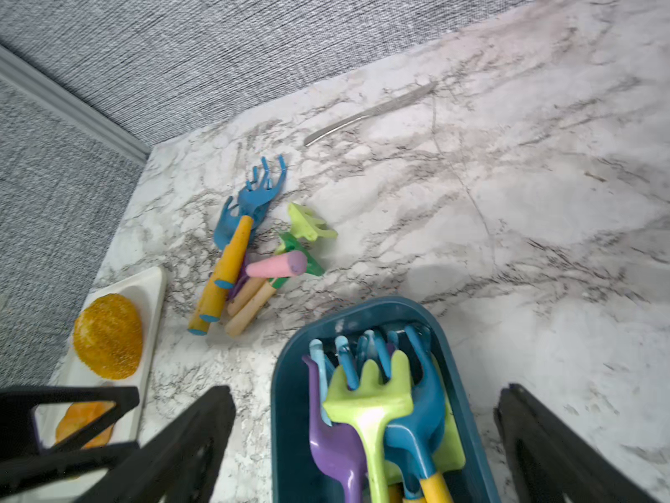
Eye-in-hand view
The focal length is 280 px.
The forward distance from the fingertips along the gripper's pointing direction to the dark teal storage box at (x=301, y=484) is 66 millimetres.
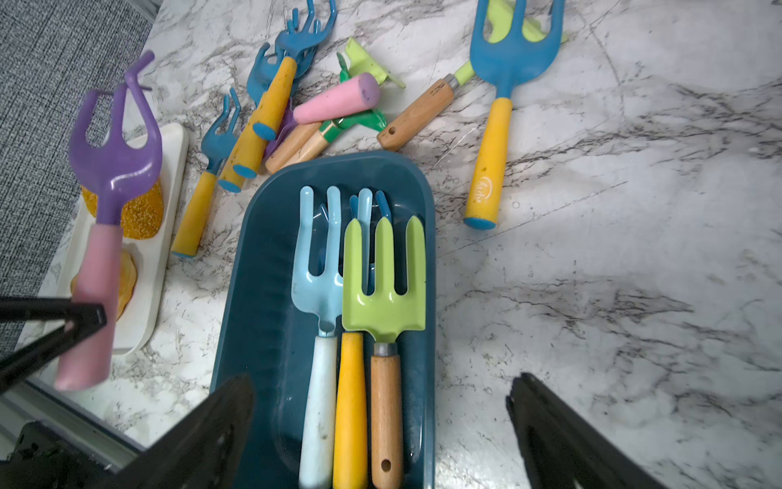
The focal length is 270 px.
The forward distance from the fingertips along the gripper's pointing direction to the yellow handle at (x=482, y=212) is 135 millimetres.
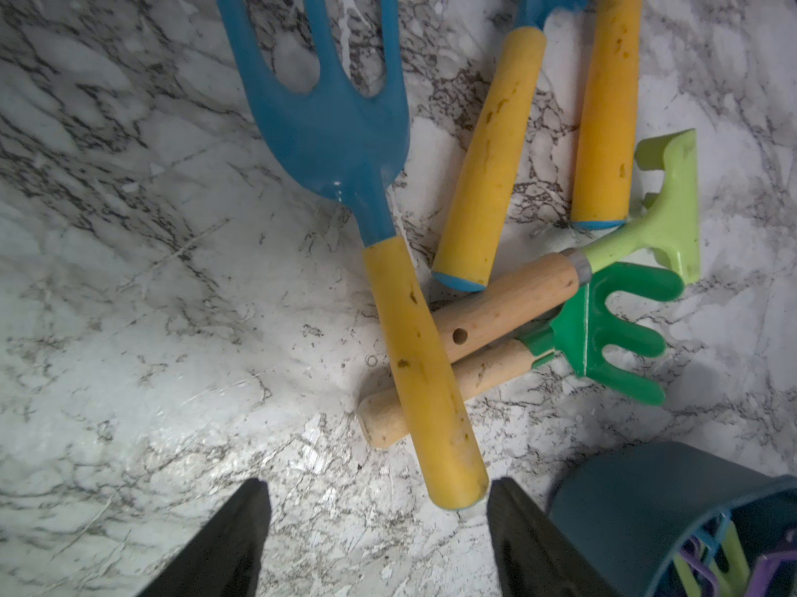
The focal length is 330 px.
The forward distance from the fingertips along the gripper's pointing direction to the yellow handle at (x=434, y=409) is 30 millimetres.
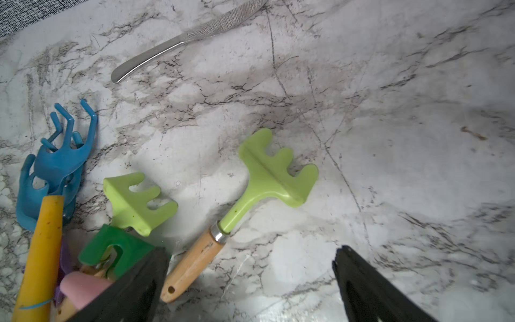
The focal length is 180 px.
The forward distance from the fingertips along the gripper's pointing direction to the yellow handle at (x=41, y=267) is 57 millimetres.
